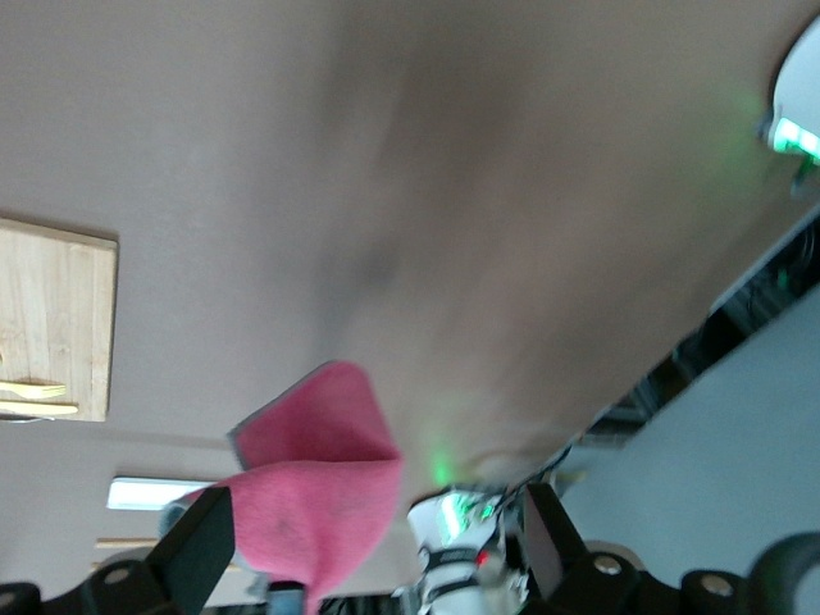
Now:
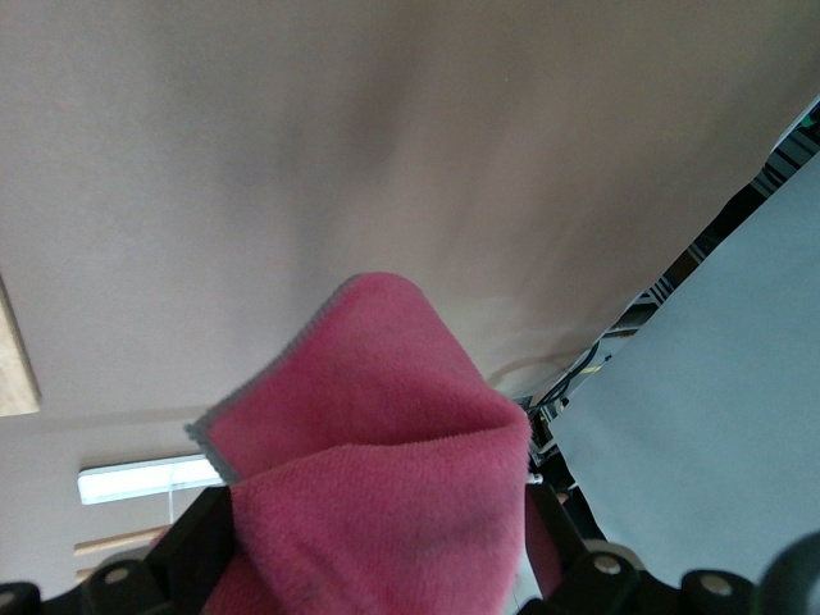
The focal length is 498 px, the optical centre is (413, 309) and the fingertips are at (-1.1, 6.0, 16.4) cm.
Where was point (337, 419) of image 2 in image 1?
[307, 444]
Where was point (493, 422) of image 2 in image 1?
[387, 457]
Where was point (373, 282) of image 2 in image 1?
[341, 367]
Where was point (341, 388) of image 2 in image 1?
[311, 426]
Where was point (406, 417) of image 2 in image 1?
[344, 448]
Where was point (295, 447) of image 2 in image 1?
[282, 455]
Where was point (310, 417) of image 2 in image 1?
[292, 439]
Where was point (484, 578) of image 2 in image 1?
[367, 531]
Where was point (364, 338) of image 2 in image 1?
[328, 400]
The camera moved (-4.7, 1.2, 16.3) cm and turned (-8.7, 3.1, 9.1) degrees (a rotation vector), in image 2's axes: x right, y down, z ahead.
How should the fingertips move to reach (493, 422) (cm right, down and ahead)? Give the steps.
Same point in image 1: (387, 457)
Lens distortion: small
Without the rotation = (387, 457) rotated by (8.7, -3.1, -9.1) degrees = (378, 383)
Disparity in x = 378 − 493 = -115 px
Pixels from centre = 378 − 413 = -35 px
Depth = (focal length × move right − pixels from centre × move ahead) ÷ disparity = (498 × (-4.7) − (-35) × 16.3) ÷ (-115) = (-2340.6 − (-570.5)) ÷ (-115) = -1770.1 ÷ (-115) = 15.4 cm
Right of the camera = (x − centre x) × depth ÷ focal length = (493 − 413) × 15.4 ÷ 498 = 2.5 cm
Down from the camera = (y − centre y) × depth ÷ focal length = (422 − 309) × 15.4 ÷ 498 = 3.5 cm
From the fingertips = (right, down, depth) − fingertips = (2.5, 3.5, 15.4) − (-1.1, 6.0, 16.4) = (3.6, -2.5, -1.0) cm
Between the fingers? no
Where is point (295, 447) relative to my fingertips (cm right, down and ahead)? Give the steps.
Same point in image 1: (282, 455)
Lens distortion: small
Without the rotation = (282, 455) rotated by (8.7, -3.1, -9.1) degrees = (276, 398)
Disparity in y = 398 − 447 = -49 px
Pixels from centre = 398 − 309 = 89 px
Depth = (focal length × move down − pixels from centre × move ahead) ÷ disparity = (498 × 1.2 − 89 × 16.3) ÷ (-49) = (597.6 − 1450.7) ÷ (-49) = -853.1 ÷ (-49) = 17.4 cm
Right of the camera = (x − centre x) × depth ÷ focal length = (295 − 413) × 17.4 ÷ 498 = -4.1 cm
Down from the camera = (y − centre y) × depth ÷ focal length = (447 − 309) × 17.4 ÷ 498 = 4.8 cm
From the fingertips = (right, down, depth) − fingertips = (-4.1, 4.8, 17.4) − (-1.1, 6.0, 16.4) = (-3.0, -1.2, 1.0) cm
Between the fingers? maybe
